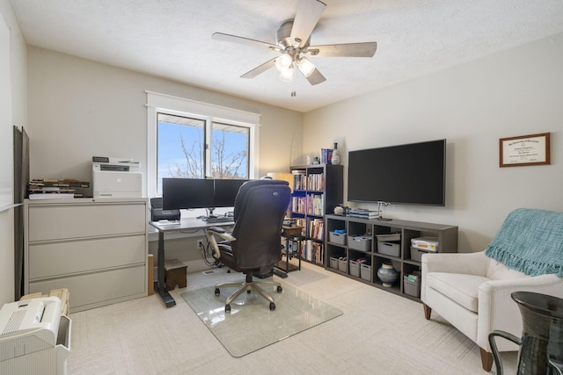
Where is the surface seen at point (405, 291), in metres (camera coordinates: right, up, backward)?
(1.30, -1.08, -2.67)

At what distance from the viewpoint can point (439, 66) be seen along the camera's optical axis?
278cm

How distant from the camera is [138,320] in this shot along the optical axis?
7.07 feet

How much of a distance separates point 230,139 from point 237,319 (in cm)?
262

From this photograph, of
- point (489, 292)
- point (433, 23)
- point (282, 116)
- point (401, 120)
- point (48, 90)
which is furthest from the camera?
point (282, 116)

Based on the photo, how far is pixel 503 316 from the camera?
1.61 metres

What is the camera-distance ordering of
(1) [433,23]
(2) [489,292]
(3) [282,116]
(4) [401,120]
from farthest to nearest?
(3) [282,116] → (4) [401,120] → (1) [433,23] → (2) [489,292]

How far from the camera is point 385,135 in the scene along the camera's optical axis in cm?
339

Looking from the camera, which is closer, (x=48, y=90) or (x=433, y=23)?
(x=433, y=23)

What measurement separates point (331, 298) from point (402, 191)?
1.47 meters

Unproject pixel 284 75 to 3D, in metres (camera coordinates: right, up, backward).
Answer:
(0.03, 0.98, -2.22)

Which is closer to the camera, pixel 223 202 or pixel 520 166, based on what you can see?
pixel 520 166

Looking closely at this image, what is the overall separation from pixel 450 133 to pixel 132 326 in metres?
3.57

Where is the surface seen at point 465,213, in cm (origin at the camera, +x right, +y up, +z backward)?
(191, -27, -266)

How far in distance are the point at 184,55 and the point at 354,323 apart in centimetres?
299

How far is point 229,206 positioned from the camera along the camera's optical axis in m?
3.40

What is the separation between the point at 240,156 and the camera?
4.07m

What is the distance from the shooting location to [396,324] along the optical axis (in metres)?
2.15

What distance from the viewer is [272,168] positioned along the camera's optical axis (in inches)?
169

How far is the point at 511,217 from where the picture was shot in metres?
2.15

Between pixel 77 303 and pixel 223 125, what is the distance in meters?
2.71

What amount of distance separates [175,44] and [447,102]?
287 cm

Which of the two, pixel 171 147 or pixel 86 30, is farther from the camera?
pixel 171 147
